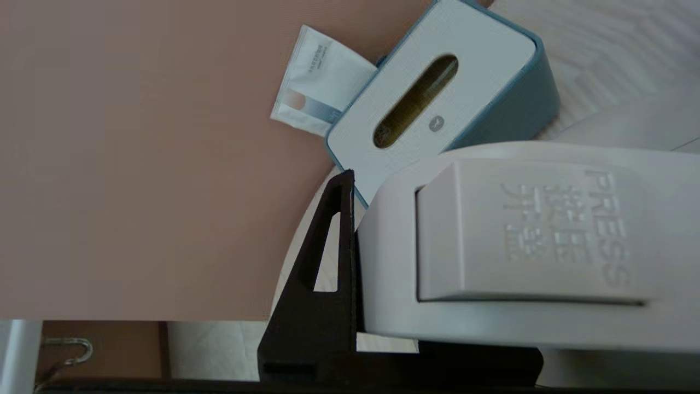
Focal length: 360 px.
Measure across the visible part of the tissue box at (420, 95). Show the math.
Physical size ≈ 19.6 cm
Endpoints: (326, 134), (542, 45)
Size in pixels = √((542 - 326)² + (134 - 45)²) = 234 px
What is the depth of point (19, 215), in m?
0.350
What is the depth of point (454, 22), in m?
0.296
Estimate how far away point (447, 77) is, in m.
0.285
